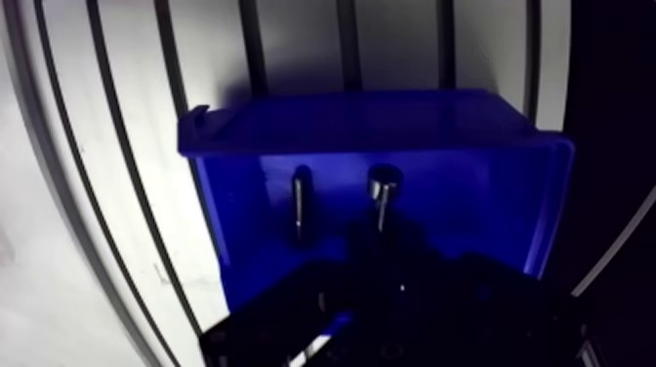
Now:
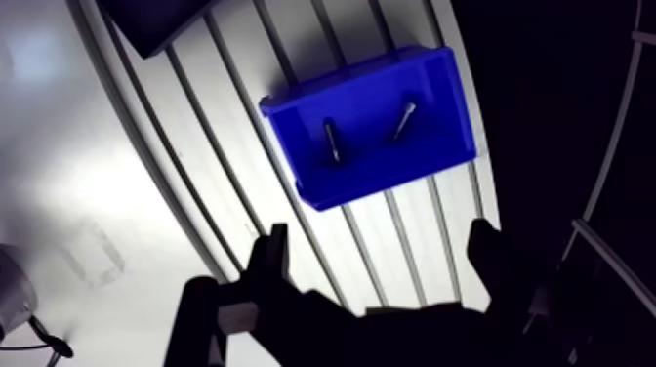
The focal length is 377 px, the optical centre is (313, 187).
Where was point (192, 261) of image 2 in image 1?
[88, 284]
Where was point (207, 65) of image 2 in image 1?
[135, 32]
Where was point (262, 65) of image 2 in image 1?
[216, 51]
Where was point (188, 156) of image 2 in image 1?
[92, 158]
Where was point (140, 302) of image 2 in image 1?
[33, 299]
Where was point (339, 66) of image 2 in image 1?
[347, 88]
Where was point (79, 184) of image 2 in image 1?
out of view
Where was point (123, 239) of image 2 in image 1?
[15, 230]
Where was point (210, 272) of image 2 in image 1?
[107, 304]
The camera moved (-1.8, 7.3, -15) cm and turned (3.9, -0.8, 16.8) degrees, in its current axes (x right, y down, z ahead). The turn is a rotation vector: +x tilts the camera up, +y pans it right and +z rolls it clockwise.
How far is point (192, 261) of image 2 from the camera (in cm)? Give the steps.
Same point in image 1: (88, 284)
Lens distortion: too large to triangulate
Estimated depth ≈ 43.3 cm
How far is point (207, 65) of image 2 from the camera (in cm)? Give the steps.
Same point in image 1: (135, 32)
Lens distortion: too large to triangulate
Estimated depth ≈ 34.3 cm
